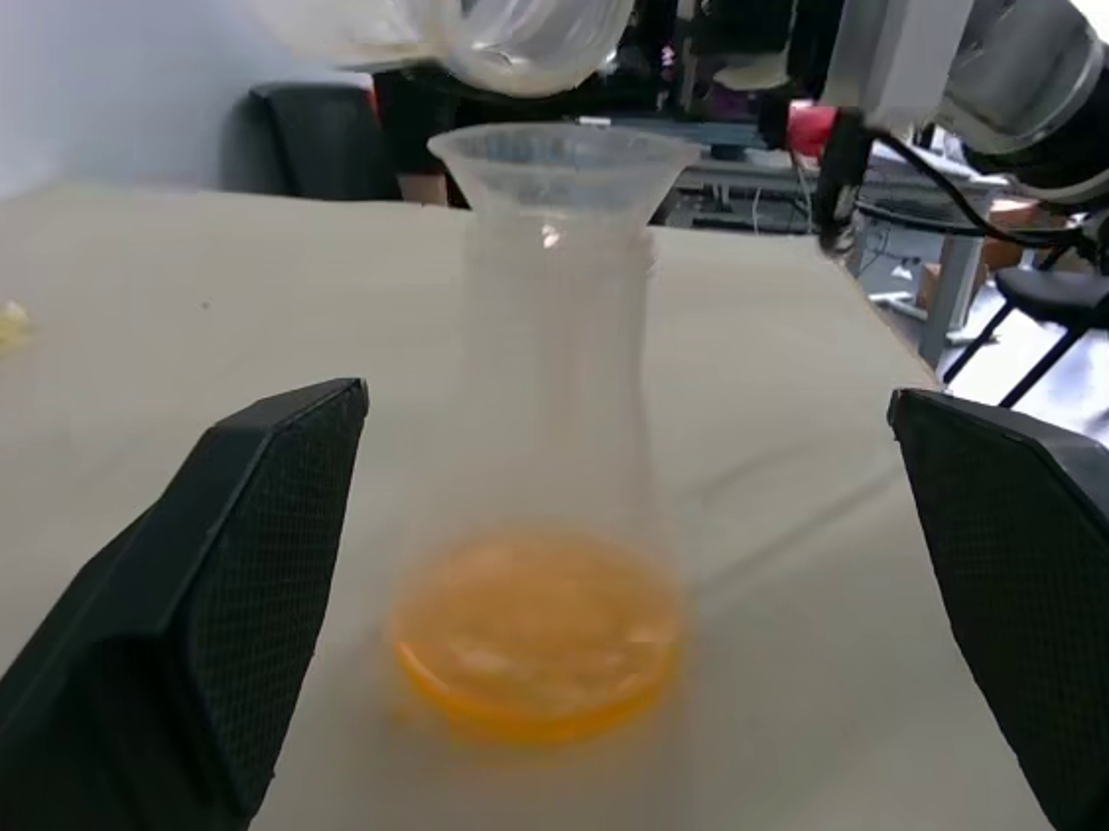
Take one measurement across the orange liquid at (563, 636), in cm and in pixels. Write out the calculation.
Actual size ≈ 8.5 cm
Endpoints: (394, 636), (680, 636)
Size in pixels = 680 - 394 = 286 px
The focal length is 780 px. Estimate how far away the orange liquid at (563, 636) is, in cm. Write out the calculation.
Distance from the camera = focal length * actual size / size in pixels = 780 * 8.5 / 286 = 23.2 cm
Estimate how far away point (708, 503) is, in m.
0.31
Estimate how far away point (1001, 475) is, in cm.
7.6
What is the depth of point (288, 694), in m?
0.07
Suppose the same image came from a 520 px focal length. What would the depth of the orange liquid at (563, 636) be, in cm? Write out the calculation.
Distance from the camera = focal length * actual size / size in pixels = 520 * 8.5 / 286 = 15.5 cm
